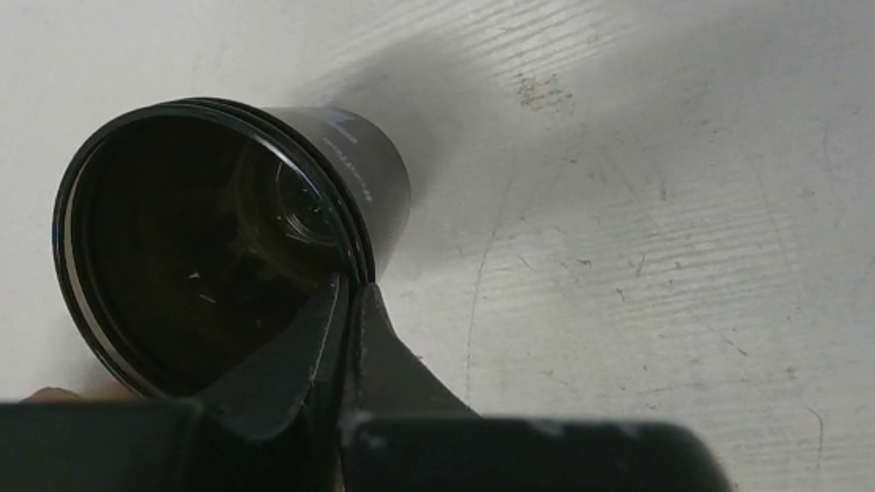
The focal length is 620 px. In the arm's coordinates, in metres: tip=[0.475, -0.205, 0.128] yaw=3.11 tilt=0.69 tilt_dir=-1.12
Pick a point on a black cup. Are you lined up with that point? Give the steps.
Black cup: at (205, 215)
Going straight down, the gripper lands at: (463, 192)
Offset right in the picture ≈ -0.074 m
Offset up in the picture ≈ 0.000 m
Picture right, in the arm's axes = (cos(yaw), sin(yaw)) = (cos(3.11), sin(3.11)) = (-1.000, 0.032)
Picture up, in the arm's axes = (-sin(yaw), cos(yaw)) = (-0.032, -1.000)
Move = offset right × picture right + offset up × picture up = -0.074 × (-1.000, 0.032) + 0.000 × (-0.032, -1.000) = (0.074, -0.002) m
Goal = tip + move = (0.475, -0.205) + (0.074, -0.002) = (0.549, -0.207) m
Length of the move = √(0.074² + (-0.002)²) = 0.074 m
Lined up (within 0.02 m)? 0.074 ≥ 0.02, so no
